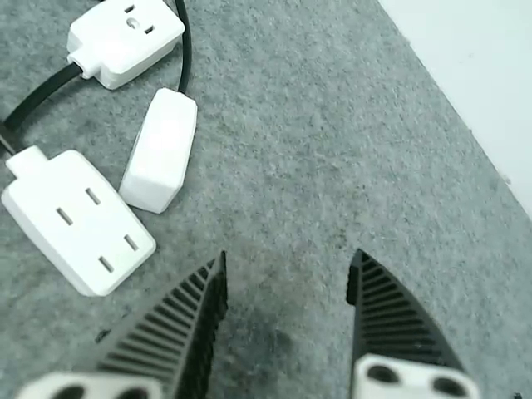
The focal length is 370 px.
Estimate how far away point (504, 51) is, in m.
0.373
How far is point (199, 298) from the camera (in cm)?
9.9
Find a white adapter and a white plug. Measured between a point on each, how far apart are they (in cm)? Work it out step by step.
White adapter: at (60, 199), depth ≈ 13.1 cm
White plug: at (154, 176), depth ≈ 14.6 cm
Difference in the image plane ≈ 2.9 cm
Depth difference = 14.6 − 13.1 = 1.5 cm
Straight-line distance = √(difference in the image plane² + depth difference²) = √(2.9² + 1.5²) = 3.3 cm
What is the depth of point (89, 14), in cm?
16.4
